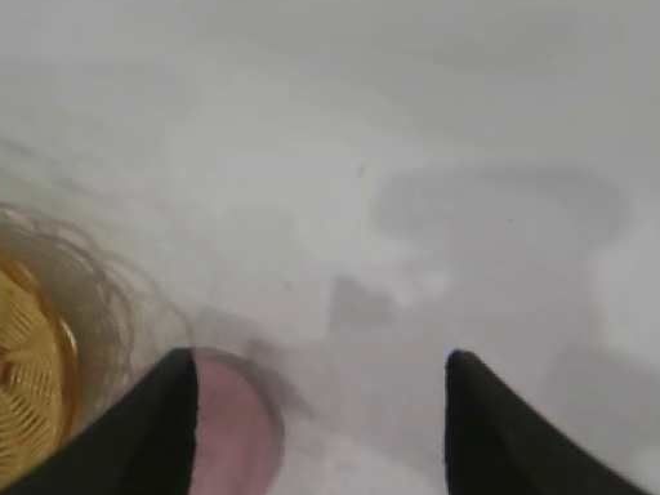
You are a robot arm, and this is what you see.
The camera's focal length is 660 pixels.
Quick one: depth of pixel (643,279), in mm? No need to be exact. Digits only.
221
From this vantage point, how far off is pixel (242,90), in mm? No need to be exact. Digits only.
257
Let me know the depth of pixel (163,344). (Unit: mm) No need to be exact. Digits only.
254
